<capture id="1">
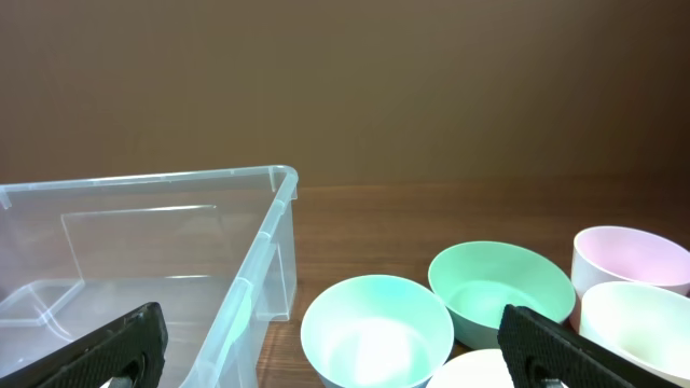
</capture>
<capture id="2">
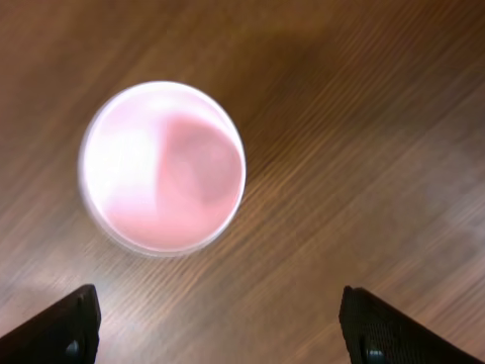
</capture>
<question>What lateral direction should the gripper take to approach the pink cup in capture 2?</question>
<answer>left</answer>
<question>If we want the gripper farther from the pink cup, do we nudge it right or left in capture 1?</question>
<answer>left</answer>
